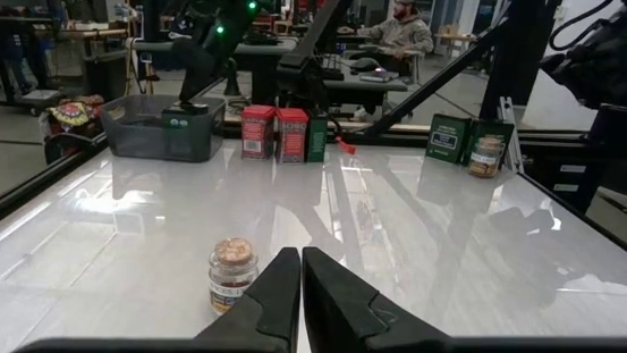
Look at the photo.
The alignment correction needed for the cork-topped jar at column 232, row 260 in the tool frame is 1.4 in left and 3.3 in down.
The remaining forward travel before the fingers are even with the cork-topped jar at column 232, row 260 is 5.9 in.
